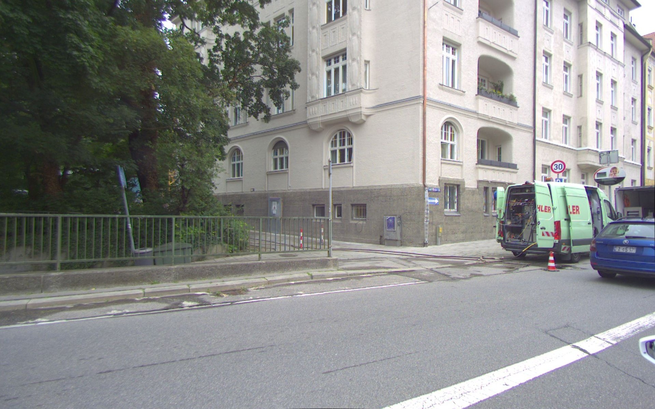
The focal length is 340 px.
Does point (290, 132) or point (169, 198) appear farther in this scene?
point (290, 132)

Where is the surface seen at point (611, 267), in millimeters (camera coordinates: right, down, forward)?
(6086, 1262, 7265)

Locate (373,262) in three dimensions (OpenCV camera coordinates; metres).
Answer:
(1.26, 1.57, 9.82)

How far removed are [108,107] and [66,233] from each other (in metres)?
4.32

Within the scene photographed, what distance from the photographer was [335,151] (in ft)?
62.4

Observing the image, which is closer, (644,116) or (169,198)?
(169,198)

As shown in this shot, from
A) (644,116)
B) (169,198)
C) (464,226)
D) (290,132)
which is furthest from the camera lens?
(644,116)

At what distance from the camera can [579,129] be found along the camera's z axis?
2402cm

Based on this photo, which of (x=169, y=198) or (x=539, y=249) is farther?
(x=169, y=198)

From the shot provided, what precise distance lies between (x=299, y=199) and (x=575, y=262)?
45.5 ft

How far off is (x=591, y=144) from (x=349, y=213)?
19998 millimetres

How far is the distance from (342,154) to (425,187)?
5151mm

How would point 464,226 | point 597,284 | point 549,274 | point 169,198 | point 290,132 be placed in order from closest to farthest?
point 597,284 < point 549,274 < point 169,198 < point 464,226 < point 290,132

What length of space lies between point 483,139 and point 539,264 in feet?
42.0

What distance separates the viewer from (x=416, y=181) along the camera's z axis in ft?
51.2

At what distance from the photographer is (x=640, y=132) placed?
31770 mm

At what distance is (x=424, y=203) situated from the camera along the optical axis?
1559 centimetres

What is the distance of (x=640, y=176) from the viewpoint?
105 feet

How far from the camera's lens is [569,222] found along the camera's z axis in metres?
10.7

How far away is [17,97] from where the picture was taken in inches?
484

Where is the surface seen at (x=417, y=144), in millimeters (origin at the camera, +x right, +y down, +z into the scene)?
(4066, -2808, 15593)

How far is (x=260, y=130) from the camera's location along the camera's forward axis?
896 inches

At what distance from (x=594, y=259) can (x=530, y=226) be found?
3943 millimetres
